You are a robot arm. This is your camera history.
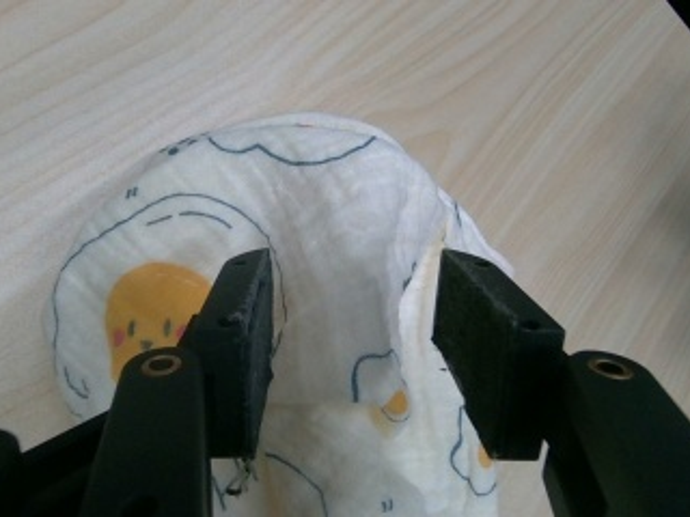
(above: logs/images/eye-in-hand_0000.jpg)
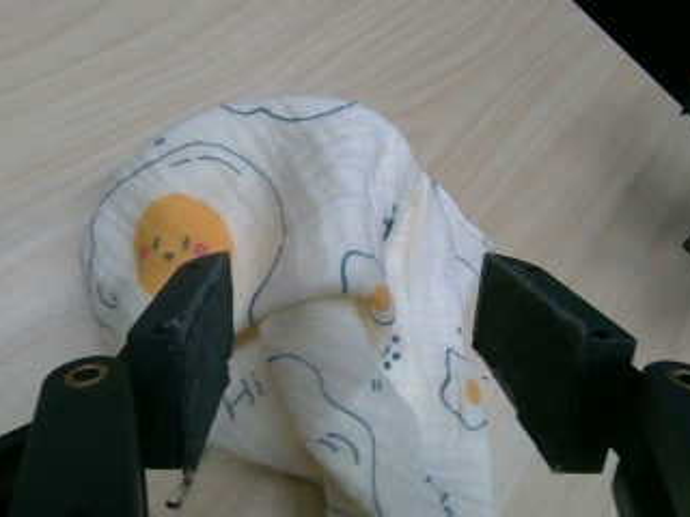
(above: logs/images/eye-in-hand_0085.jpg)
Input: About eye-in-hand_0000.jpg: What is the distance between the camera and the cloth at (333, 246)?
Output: It's 11.6 cm away.
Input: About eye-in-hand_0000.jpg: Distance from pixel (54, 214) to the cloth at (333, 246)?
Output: Approximately 9.1 cm.
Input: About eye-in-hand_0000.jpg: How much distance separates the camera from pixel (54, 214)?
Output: 14.0 cm.
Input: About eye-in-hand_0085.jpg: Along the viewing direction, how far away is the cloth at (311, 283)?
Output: Maybe 13.1 cm.
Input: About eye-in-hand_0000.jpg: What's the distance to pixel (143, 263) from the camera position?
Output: Estimated at 11.5 cm.
